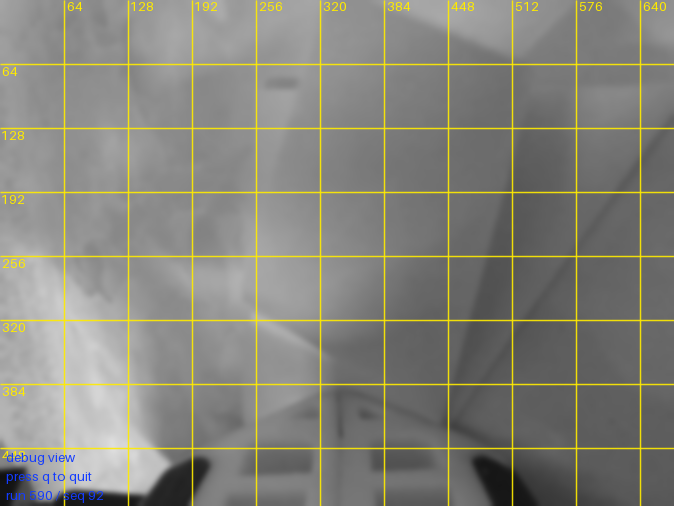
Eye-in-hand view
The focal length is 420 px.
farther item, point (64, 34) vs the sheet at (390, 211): point (64, 34)
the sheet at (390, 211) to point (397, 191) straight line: 0.4 cm
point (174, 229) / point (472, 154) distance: 10.2 cm
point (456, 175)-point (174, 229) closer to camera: point (456, 175)
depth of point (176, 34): 11.4 cm
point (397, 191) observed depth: 7.1 cm
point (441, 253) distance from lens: 7.0 cm
